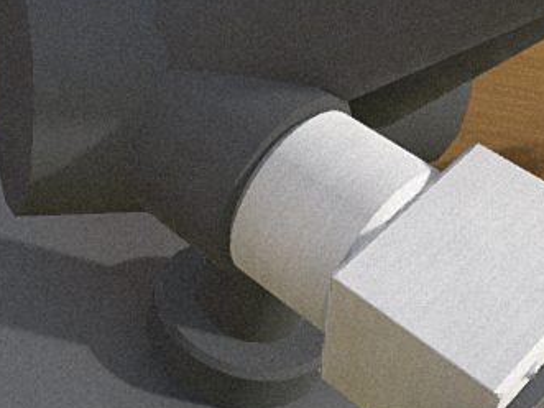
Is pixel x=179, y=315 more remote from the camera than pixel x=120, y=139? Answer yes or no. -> Yes
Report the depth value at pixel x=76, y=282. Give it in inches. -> Approx. 21.7 inches
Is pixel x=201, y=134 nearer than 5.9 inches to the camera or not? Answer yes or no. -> No
